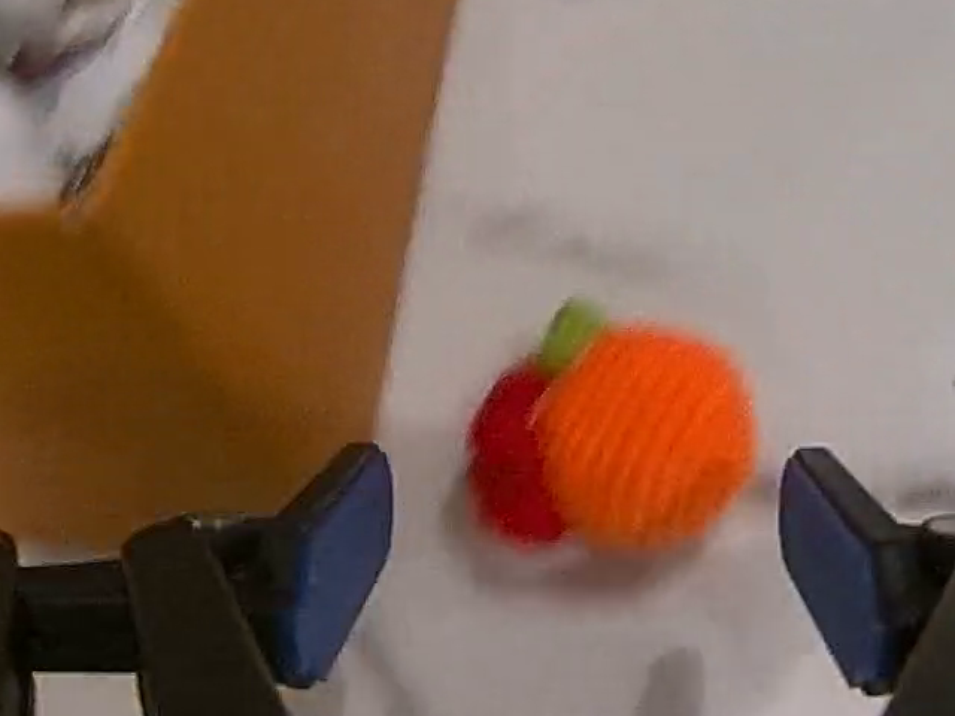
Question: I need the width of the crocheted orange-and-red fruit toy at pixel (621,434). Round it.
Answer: roughly 0.05 m

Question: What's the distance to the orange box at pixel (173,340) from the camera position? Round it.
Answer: About 0.15 m.

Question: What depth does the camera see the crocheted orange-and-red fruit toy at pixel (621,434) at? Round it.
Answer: 0.19 m.

